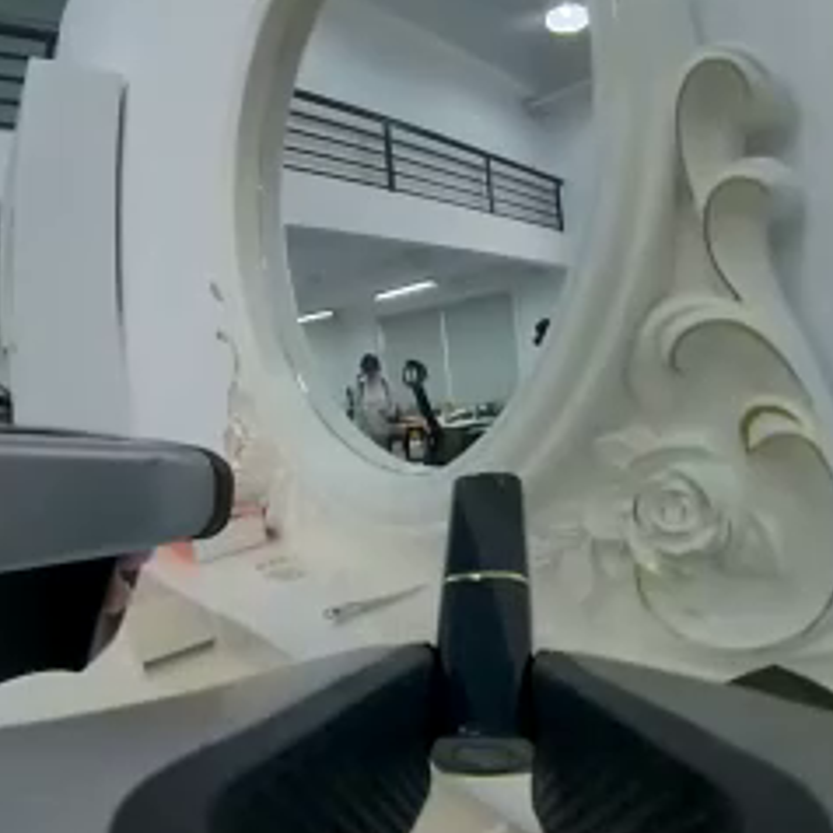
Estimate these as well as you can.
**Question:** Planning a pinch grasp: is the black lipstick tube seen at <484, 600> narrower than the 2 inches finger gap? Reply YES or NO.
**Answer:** YES.

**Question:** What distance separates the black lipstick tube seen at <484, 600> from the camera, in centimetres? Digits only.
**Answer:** 11.3

